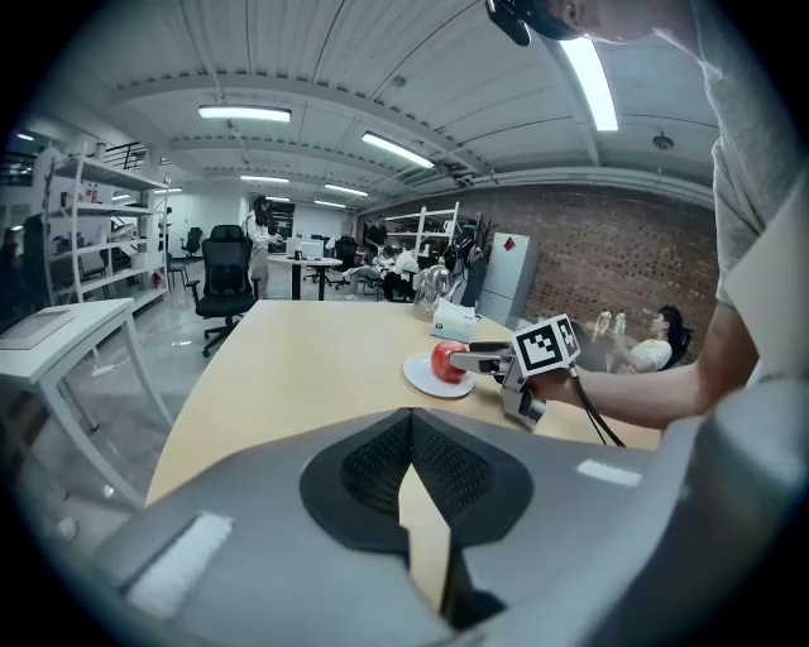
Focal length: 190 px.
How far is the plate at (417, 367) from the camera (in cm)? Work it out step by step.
Physical span ≈ 14.4 cm
Edge pixels: (406, 361), (467, 394)
Span in pixels = √((467 - 406)² + (394 - 361)²) = 69 px
Depth = focal length · physical span / span in pixels = 190 · 14.4 / 69 = 39.7 cm
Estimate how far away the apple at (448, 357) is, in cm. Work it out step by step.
Physical span ≈ 8.2 cm
Edge pixels: (447, 382), (450, 340)
Span in pixels = √((450 - 447)² + (382 - 340)²) = 42 px
Depth = focal length · physical span / span in pixels = 190 · 8.2 / 42 = 37.1 cm
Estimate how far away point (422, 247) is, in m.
3.920
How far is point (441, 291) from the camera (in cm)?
70.3
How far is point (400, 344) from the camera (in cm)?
50.7
